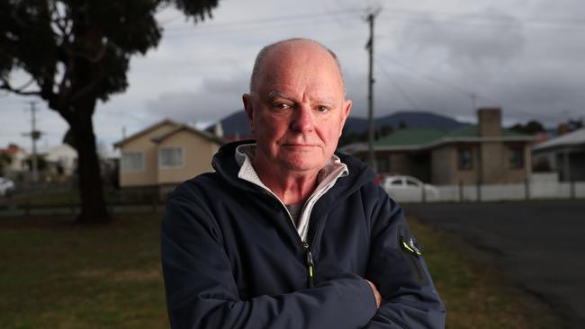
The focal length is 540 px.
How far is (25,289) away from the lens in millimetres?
8984

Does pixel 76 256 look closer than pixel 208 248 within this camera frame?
No

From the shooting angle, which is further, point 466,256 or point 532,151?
point 532,151

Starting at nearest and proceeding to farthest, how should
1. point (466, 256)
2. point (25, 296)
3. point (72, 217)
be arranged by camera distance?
point (25, 296) → point (466, 256) → point (72, 217)

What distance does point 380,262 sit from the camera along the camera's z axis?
209cm

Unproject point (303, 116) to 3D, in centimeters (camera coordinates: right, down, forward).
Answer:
(4, -17, 196)

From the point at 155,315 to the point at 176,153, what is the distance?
1348 inches

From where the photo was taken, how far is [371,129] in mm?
29891

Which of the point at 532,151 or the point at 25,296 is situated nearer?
the point at 25,296

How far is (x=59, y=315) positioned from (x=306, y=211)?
246 inches

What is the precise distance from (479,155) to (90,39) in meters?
29.0

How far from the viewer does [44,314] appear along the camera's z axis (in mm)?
7250

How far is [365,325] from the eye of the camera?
191cm

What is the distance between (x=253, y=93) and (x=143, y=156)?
41885 mm

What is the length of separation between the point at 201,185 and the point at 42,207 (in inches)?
1231

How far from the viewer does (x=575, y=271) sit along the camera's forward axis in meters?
9.14

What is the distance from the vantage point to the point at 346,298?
74.1 inches

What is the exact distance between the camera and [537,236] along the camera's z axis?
1379 centimetres

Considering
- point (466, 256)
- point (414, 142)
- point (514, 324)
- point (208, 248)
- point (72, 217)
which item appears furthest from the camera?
point (414, 142)

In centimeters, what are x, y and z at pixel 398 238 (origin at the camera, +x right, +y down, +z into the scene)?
(42, 30, 216)

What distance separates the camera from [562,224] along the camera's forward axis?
54.9 ft

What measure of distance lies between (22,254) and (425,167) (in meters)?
38.0

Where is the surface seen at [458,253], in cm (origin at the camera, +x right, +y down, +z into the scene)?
(353, 188, 1150)
